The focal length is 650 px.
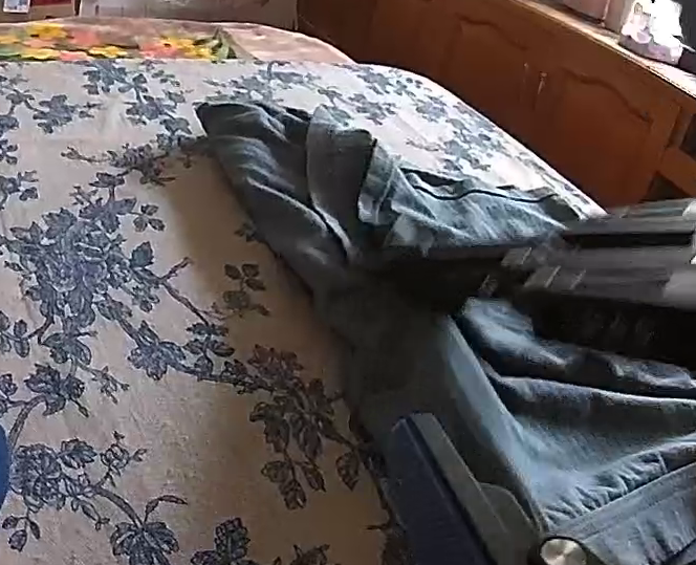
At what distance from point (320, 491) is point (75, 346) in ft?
0.34

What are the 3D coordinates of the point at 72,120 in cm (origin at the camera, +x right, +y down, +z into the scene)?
(-16.3, -9.9, 35.9)

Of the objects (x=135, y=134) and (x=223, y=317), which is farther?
(x=135, y=134)

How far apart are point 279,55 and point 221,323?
129.4 cm

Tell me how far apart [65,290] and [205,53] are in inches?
47.07

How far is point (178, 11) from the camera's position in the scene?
82.06 inches

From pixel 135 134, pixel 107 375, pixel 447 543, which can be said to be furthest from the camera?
pixel 135 134

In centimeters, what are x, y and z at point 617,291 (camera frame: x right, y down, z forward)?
(7.5, 0.3, 17.0)

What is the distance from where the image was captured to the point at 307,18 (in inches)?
90.43

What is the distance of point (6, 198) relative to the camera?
0.28m

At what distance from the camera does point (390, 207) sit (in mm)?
311

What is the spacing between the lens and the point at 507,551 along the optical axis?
0.08 meters

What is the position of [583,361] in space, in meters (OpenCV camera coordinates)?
(0.105, 0.034, 0.275)

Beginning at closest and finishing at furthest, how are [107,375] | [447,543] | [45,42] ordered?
[447,543] < [107,375] < [45,42]

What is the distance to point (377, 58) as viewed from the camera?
2.04 meters

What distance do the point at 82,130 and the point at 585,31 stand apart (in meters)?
1.45

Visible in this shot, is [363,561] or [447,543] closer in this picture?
[447,543]

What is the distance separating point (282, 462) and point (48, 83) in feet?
1.06

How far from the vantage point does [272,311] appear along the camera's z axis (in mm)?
269

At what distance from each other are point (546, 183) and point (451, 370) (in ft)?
0.91

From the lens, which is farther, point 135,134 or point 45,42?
point 45,42

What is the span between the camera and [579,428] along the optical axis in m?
0.24

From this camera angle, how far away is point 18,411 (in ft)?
0.63
